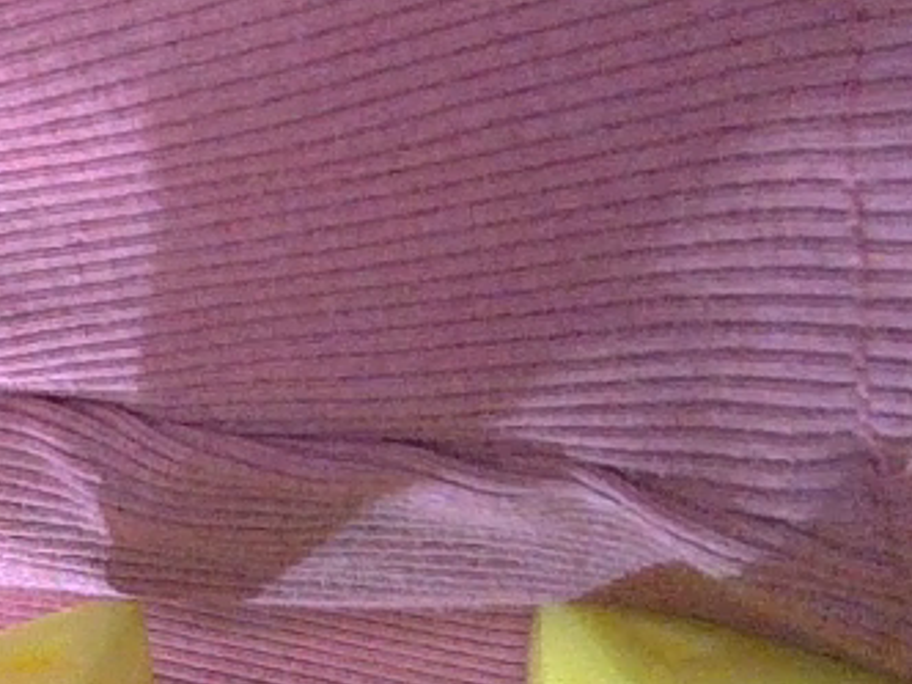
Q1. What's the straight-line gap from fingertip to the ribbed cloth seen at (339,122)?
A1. 1.8 in

